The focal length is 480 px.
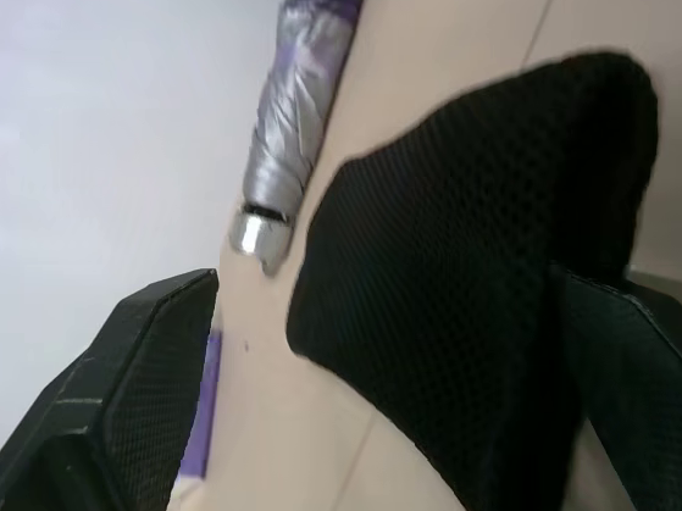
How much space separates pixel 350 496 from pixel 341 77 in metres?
0.238

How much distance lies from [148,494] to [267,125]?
0.248m

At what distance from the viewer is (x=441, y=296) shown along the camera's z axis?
121 millimetres

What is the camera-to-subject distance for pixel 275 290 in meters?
0.306

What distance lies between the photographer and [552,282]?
90 millimetres

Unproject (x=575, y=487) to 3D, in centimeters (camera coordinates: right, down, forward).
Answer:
(4.5, 4.5, 9.3)

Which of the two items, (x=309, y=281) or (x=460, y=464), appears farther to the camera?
(x=309, y=281)

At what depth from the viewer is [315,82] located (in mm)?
288

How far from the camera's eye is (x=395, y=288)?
0.143 m

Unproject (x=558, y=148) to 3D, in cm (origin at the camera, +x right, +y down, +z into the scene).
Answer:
(4.0, -2.0, 8.9)

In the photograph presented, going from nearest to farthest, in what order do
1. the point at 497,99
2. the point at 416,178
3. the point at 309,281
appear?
the point at 497,99 → the point at 416,178 → the point at 309,281

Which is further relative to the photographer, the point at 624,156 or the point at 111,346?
the point at 624,156

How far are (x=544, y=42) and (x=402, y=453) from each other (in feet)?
0.424

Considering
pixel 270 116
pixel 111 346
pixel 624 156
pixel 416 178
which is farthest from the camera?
pixel 270 116

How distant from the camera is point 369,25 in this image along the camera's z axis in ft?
0.922

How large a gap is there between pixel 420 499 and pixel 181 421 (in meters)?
0.086

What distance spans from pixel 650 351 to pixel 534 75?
2.38 inches

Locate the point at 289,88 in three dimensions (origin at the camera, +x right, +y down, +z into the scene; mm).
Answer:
(-31, -100, 285)

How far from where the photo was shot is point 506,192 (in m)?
0.099

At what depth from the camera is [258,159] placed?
289 mm

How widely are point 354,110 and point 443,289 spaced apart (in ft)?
0.562

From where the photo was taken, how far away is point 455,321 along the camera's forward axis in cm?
11.4

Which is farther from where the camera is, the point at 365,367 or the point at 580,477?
the point at 365,367
